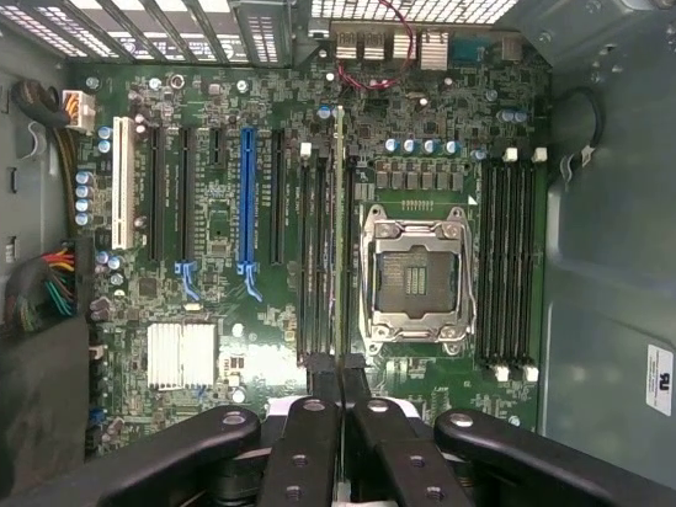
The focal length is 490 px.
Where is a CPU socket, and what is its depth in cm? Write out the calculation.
Position in the image: (416, 272)
Endpoints: (417, 220), (417, 341)
Size in pixels = 341 − 220 = 121 px
Physical size ≈ 8.3 cm
Depth = focal length × physical size / size in pixels = 490 × 8.3 / 121 = 33.6 cm
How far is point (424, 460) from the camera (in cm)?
8.3
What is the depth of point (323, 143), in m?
0.329
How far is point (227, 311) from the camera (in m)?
0.331
